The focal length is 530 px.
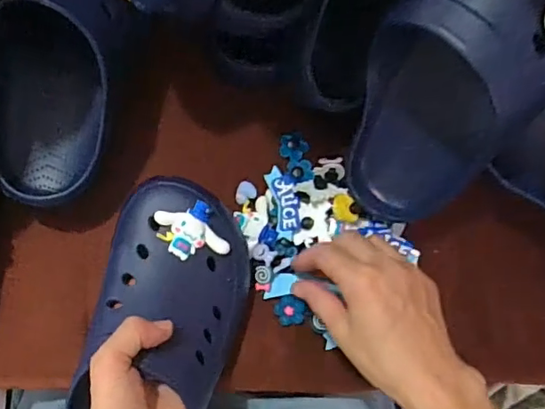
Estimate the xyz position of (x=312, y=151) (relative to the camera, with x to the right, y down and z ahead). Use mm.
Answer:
(32, -45, 480)

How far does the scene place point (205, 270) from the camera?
1.260 ft

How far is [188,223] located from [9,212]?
152 millimetres

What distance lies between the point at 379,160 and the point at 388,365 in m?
0.170

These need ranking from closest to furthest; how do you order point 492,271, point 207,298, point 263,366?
point 207,298
point 263,366
point 492,271

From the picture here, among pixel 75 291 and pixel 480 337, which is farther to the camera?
pixel 480 337

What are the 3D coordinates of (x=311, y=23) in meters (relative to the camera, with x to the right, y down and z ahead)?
(0.025, -0.129, 0.401)

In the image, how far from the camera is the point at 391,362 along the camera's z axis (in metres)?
0.343

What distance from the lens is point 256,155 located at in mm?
469

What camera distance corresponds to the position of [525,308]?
19.76 inches

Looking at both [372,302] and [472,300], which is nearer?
[372,302]

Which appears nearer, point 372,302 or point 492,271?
point 372,302

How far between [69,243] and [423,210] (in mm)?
290

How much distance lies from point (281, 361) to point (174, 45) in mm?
286

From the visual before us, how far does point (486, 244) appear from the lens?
48.9 cm

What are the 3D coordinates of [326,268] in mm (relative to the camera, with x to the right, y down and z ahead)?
(36, 46, 384)

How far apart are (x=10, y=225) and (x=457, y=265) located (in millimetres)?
380

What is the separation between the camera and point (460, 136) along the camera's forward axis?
15.82 inches

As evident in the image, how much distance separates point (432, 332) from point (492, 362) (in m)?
0.174

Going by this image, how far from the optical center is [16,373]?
1.341 ft

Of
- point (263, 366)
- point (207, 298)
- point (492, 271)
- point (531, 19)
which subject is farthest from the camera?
point (492, 271)

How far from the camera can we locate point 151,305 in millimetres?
368

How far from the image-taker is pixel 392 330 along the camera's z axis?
13.60 inches
